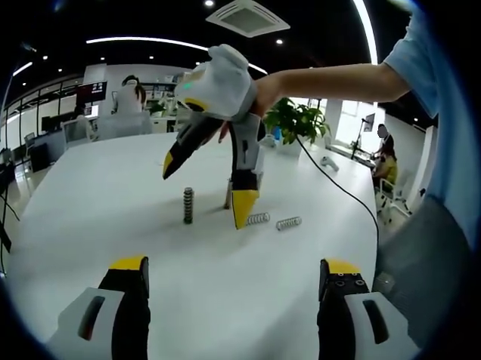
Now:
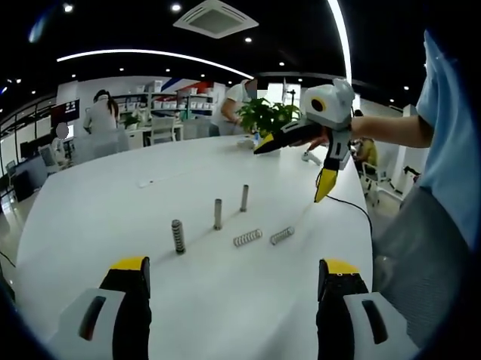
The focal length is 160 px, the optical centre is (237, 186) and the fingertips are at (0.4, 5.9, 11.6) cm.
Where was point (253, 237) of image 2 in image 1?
[260, 219]
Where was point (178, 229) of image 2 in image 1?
[190, 197]
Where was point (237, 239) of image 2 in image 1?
[244, 219]
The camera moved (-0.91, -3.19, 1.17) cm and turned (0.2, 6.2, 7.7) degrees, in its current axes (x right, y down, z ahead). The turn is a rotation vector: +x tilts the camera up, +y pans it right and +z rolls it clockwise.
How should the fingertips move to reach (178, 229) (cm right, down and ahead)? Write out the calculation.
Same point in image 1: (190, 197)
Lens distortion: too large to triangulate
Depth by eye ≈ 20.0 cm
Right of the camera ≈ -7.9 cm
Down from the camera ≈ 5.8 cm
Offset = (right, down, depth) - fingertips = (-7.9, 5.8, 20.0) - (0.4, 5.9, 11.6) = (-8.3, -0.1, 8.4) cm
Between the fingers? no
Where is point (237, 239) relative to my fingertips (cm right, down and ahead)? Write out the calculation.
Same point in image 1: (244, 219)
Lens distortion: too large to triangulate
Depth by eye ≈ 25.1 cm
Right of the camera ≈ 0.0 cm
Down from the camera ≈ 8.6 cm
Offset = (right, down, depth) - fingertips = (0.0, 8.6, 25.1) - (0.4, 5.9, 11.6) = (-0.4, 2.7, 13.5) cm
Between the fingers? no
